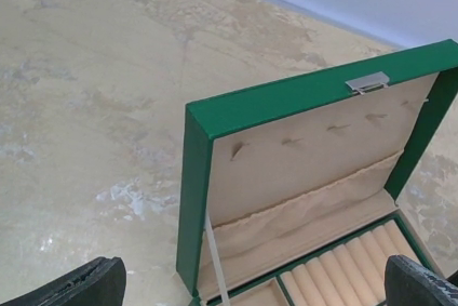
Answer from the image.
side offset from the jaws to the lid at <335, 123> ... Right by 5 cm.
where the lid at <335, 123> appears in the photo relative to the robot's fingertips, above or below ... Above.
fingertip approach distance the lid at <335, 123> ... 18 cm.
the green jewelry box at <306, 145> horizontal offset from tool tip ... Right by 3 cm.
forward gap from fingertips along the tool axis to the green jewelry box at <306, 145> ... 16 cm.
